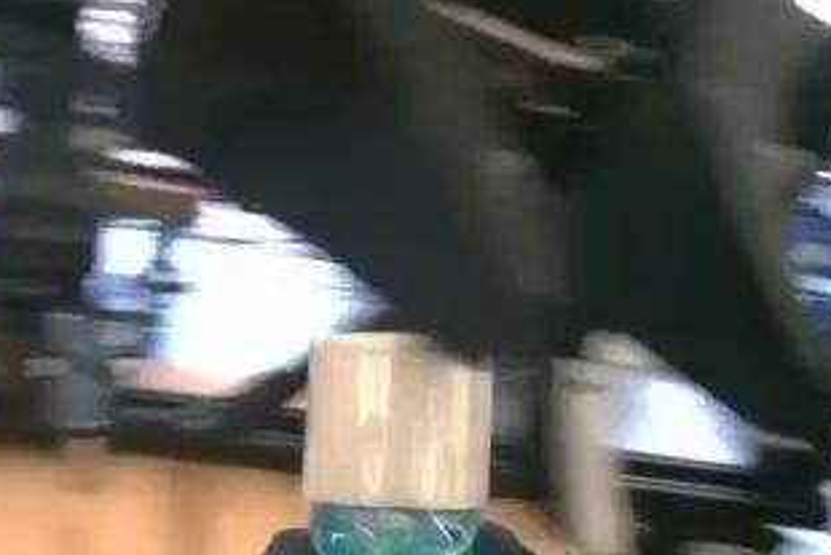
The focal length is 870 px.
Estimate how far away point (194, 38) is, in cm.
12.3
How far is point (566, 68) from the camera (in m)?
0.154
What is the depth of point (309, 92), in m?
0.112
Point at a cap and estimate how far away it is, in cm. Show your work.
Position in the image: (400, 403)
Endpoints: (309, 415), (489, 426)
Span in the image = sqrt((489 - 309)^2 + (426 - 415)^2) = 180 px
Physical span: about 2.0 cm
Distance = focal length * physical span / span in the image = 870 * 2.0 / 180 = 9.7 cm
